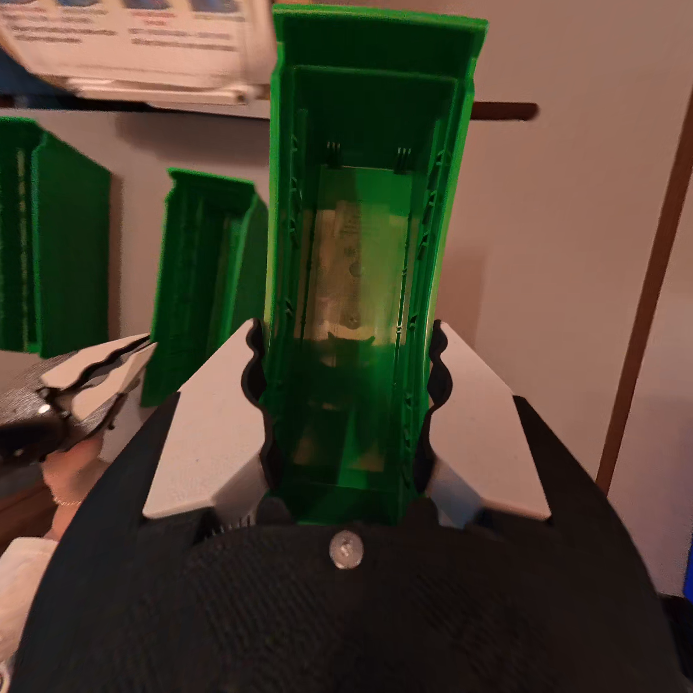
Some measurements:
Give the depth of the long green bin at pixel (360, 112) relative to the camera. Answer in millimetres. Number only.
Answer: 184
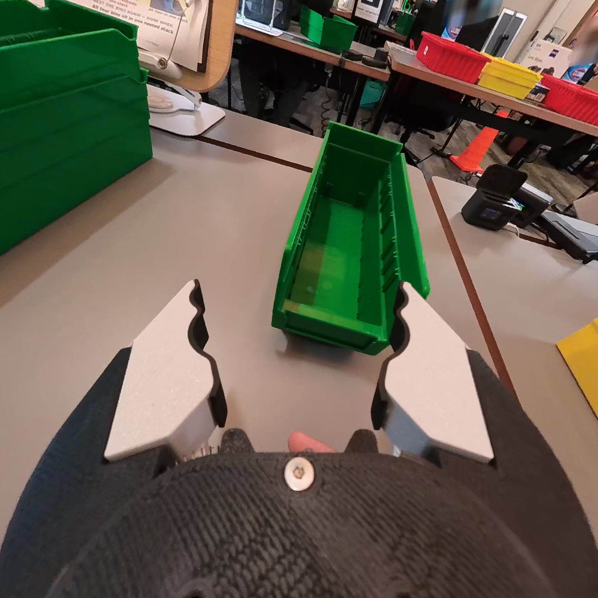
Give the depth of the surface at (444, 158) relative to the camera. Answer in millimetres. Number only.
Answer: 2854
